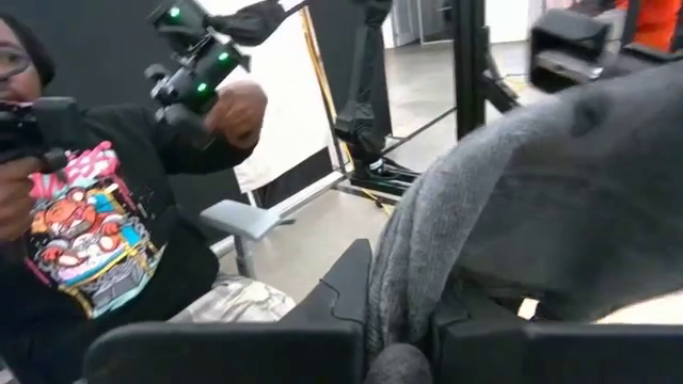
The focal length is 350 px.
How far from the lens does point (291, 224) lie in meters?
2.506

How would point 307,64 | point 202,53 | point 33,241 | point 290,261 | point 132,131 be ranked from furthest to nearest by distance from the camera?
1. point 307,64
2. point 290,261
3. point 132,131
4. point 33,241
5. point 202,53

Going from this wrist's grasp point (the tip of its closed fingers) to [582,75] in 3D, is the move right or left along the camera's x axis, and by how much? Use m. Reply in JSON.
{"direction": "right", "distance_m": 0.130}

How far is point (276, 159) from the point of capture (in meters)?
2.468

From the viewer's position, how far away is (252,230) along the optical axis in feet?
2.707

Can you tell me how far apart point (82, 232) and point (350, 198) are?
2.140 m

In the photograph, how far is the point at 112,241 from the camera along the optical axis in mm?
635

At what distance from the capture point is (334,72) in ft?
8.656

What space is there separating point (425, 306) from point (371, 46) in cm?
64.4

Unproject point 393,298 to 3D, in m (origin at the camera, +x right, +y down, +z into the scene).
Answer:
(0.011, 0.023, 0.074)

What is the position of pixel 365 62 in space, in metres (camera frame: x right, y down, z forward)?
(0.042, -0.251, 0.655)

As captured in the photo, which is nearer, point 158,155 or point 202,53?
point 202,53

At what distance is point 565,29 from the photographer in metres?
0.197

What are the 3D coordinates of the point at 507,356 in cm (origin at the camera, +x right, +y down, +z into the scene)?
(1.9, 1.9, 3.9)

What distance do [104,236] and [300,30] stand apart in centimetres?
221.3

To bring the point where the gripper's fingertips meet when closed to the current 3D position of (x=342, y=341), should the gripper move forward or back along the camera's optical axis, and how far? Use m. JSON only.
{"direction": "back", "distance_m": 0.074}

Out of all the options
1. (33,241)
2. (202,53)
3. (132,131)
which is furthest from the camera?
(132,131)

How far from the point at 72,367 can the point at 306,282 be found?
1.353 m

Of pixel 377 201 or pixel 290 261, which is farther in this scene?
pixel 377 201

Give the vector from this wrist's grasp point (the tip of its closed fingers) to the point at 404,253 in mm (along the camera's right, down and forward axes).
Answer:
(3, -5, -31)

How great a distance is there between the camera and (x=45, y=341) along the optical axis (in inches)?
23.34

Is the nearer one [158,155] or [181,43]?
[181,43]

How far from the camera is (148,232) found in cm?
67.7

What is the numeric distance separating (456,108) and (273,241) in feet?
6.492

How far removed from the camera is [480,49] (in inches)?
18.56

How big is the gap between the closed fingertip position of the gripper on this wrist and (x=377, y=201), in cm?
247.9

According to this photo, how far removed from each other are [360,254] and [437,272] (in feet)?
0.075
